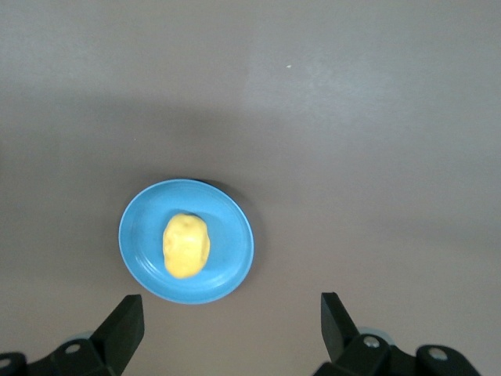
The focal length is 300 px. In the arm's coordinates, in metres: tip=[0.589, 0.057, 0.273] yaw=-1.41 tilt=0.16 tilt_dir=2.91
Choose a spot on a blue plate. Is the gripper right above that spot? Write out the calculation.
Blue plate: pixel (149, 213)
Going straight down, the gripper lands at: (254, 180)
Offset right in the image ~ -0.156 m
Offset up in the image ~ -0.048 m
Image right, in the arm's axes = (cos(yaw), sin(yaw)) = (cos(-1.41), sin(-1.41)) = (0.160, -0.987)
Image up, in the arm's axes = (-sin(yaw), cos(yaw)) = (0.987, 0.160)
Move = offset right * image right + offset up * image up = -0.156 * (0.160, -0.987) + (-0.048) * (0.987, 0.160) = (-0.072, 0.146) m
Goal = tip + move = (0.589, 0.057) + (-0.072, 0.146) = (0.517, 0.203) m
Length of the move = sqrt((-0.072)**2 + 0.146**2) = 0.163 m
Lined up (within 0.02 m)? 0.163 >= 0.02, so no
